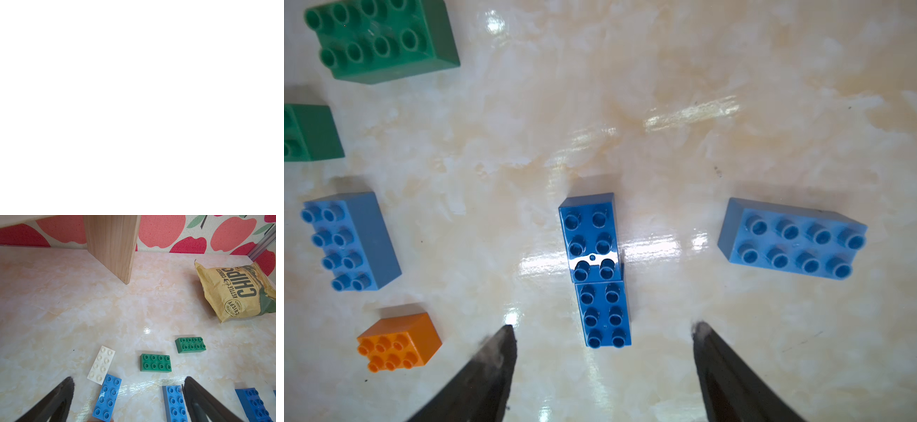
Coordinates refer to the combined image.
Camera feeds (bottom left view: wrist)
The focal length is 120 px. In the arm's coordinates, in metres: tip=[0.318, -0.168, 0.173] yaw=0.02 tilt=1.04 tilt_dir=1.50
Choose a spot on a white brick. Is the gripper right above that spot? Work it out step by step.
White brick: at (101, 365)
Where the gripper would land: (118, 388)
Gap right in the picture ~ -0.035 m
Gap up in the picture ~ 0.038 m
Picture right, in the arm's axes = (cos(yaw), sin(yaw)) = (cos(0.02), sin(0.02)) = (1.000, 0.020)
Picture up, in the arm's axes = (-sin(yaw), cos(yaw)) = (-0.020, 1.000)
Move = gap right * picture right + gap up * picture up = -0.035 * (1.000, 0.020) + 0.038 * (-0.020, 1.000) = (-0.036, 0.037) m
New position = tip + move = (0.318, -0.168) + (-0.036, 0.037) = (0.282, -0.131) m
Length of the move = sqrt((-0.036)**2 + 0.037**2) = 0.052 m
Lined up (within 0.02 m)? 0.052 >= 0.02, so no
